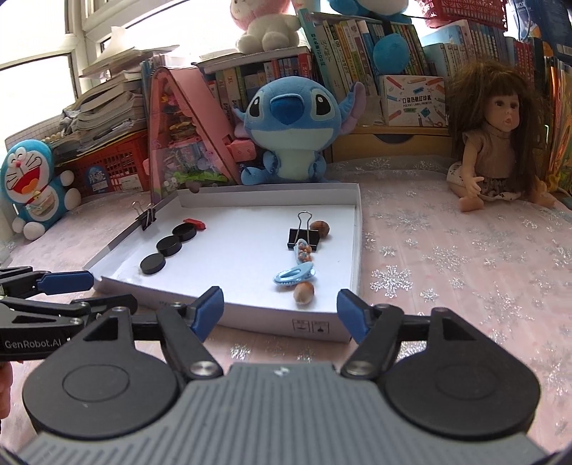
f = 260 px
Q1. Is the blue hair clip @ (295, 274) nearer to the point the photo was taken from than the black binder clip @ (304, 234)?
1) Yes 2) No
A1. 1) Yes

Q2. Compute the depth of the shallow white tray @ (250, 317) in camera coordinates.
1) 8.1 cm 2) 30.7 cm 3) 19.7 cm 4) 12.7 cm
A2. 3) 19.7 cm

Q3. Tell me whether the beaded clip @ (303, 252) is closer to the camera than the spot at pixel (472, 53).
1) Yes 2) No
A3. 1) Yes

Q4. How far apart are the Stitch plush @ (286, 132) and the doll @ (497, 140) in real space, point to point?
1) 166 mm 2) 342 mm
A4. 2) 342 mm

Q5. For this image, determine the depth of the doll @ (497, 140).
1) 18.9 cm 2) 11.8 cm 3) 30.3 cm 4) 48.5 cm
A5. 3) 30.3 cm

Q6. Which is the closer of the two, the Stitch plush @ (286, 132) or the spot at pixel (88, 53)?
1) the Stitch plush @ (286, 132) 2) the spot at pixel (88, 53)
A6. 1) the Stitch plush @ (286, 132)

